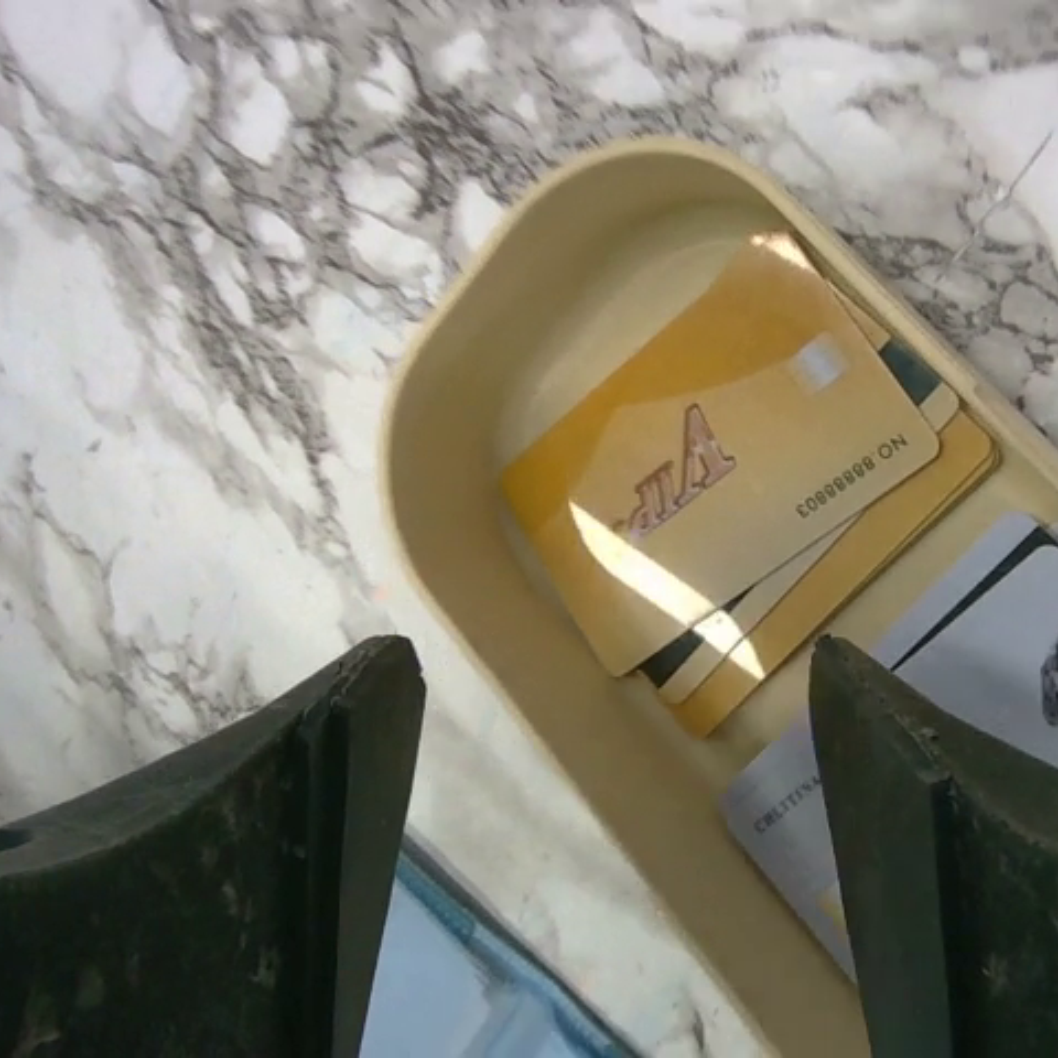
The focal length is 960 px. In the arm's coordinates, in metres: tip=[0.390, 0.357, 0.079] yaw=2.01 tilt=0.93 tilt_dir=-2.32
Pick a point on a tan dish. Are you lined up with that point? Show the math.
Tan dish: pixel (622, 232)
Where the gripper would land if it went straight down: (733, 620)
Offset right in the image: about -0.018 m
Offset up in the image: about 0.078 m
Image right, in the arm's axes = (cos(yaw), sin(yaw)) = (cos(2.01), sin(2.01)) = (-0.425, 0.905)
Image up, in the arm's axes = (-sin(yaw), cos(yaw)) = (-0.905, -0.425)
Move = offset right * image right + offset up * image up = -0.018 * (-0.425, 0.905) + 0.078 * (-0.905, -0.425) = (-0.063, -0.049) m
Goal = tip + move = (0.390, 0.357) + (-0.063, -0.049) = (0.327, 0.308) m
Distance to move = sqrt((-0.063)^2 + (-0.049)^2) = 0.080 m
Lined up (within 0.02 m)? 0.080 >= 0.02, so no
